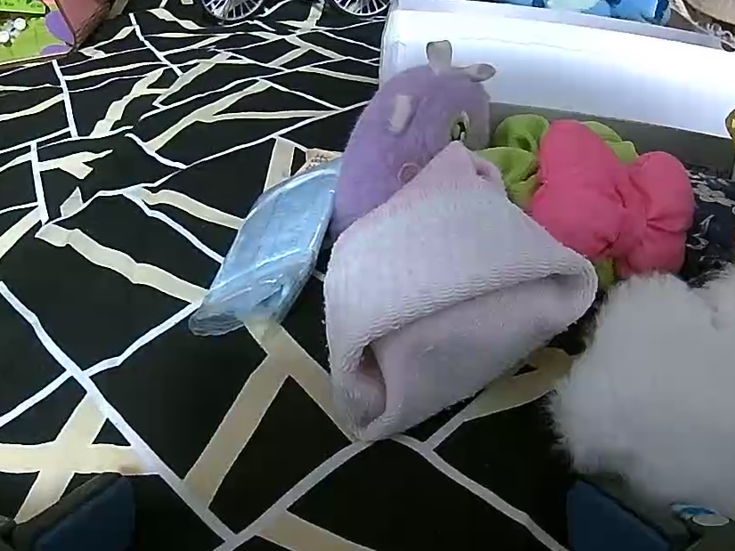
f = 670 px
> If this photo were rotated 180 degrees, would the white box near <582, 55> end up right of centre? Return JSON.
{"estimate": "no"}
> For a person standing where the camera is and facing the same way, which hand, left or right, is nearer to the white fluffy pom? Return JSON.
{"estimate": "right"}
> Placing a thin print of this photo face down on a lightbox and looking down through the paper, which side would the white fluffy pom appear on: left or right? Return JSON.
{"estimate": "left"}
> If the purple plush tows the pink bow behind it, which way is the pair heading in the image, right or left? Return JSON.
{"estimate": "left"}
> If the purple plush tows the pink bow behind it, which way is the pair heading in the image, left or right? Return JSON.
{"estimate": "left"}
